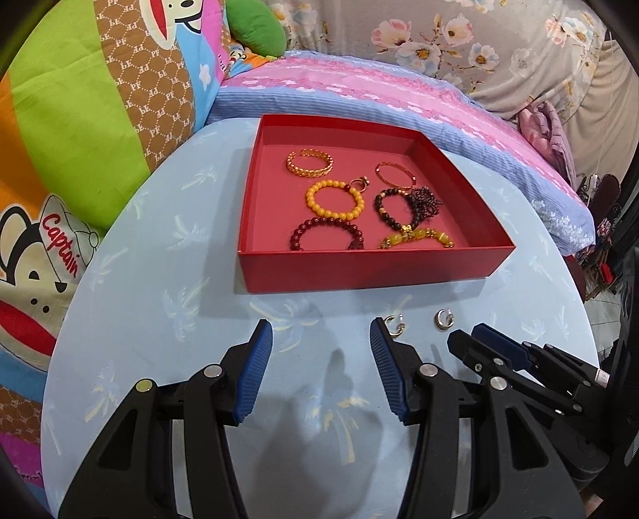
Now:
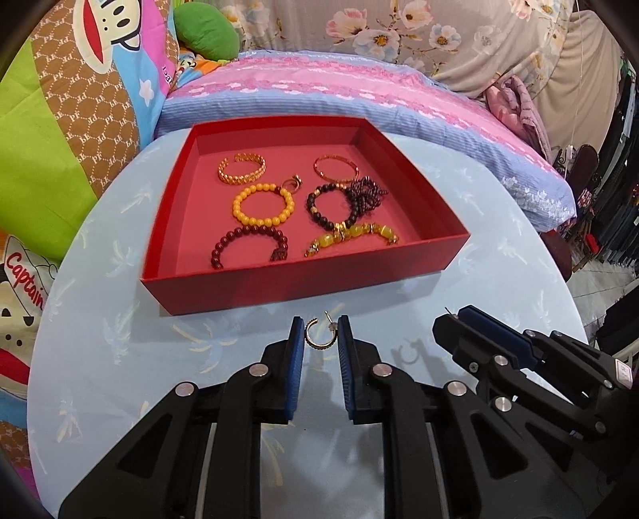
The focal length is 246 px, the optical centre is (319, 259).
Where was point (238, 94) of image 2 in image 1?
[295, 91]
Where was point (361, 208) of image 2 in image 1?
[422, 214]
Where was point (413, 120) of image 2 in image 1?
[457, 138]
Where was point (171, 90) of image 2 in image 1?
[225, 79]
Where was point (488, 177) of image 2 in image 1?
[521, 198]
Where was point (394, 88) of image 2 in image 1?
[436, 104]
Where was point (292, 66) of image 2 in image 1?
[339, 71]
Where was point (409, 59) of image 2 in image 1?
[448, 75]
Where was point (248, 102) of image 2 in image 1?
[306, 101]
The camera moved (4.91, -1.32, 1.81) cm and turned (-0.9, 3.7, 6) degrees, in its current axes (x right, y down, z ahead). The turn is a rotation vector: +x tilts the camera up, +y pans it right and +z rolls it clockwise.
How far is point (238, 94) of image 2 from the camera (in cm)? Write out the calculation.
In image 1: (295, 91)
Lens distortion: too large to triangulate
Estimated depth: about 38.5 cm
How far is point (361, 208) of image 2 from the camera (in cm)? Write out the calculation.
In image 1: (422, 214)
Lens distortion: too large to triangulate
Estimated depth: about 24.0 cm
